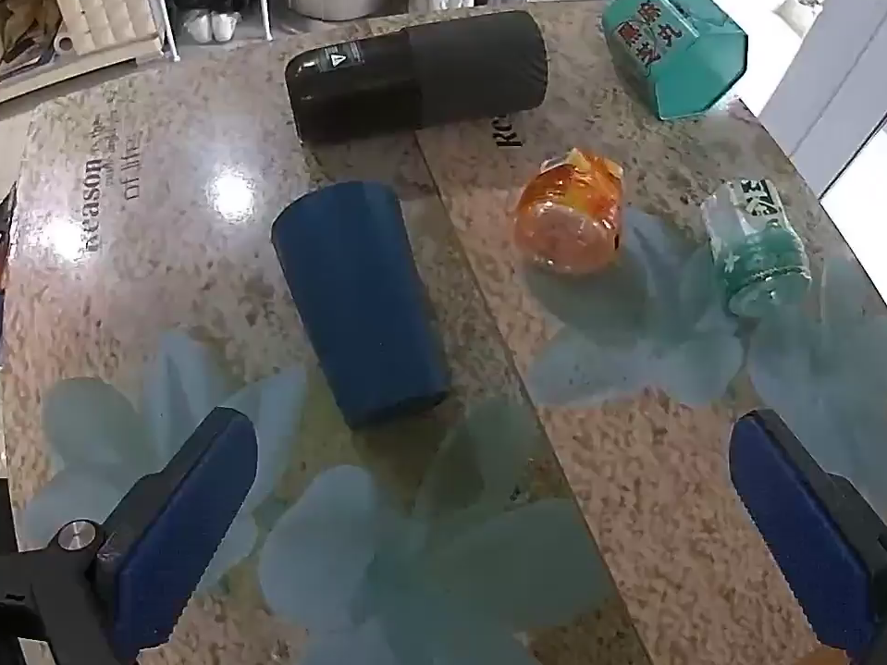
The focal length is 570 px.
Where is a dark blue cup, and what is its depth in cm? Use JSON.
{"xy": [340, 240], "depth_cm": 27.6}
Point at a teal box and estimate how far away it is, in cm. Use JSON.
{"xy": [680, 52], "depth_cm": 40.7}
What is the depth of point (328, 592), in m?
0.24
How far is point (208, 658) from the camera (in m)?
0.21
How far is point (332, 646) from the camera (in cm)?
22.5
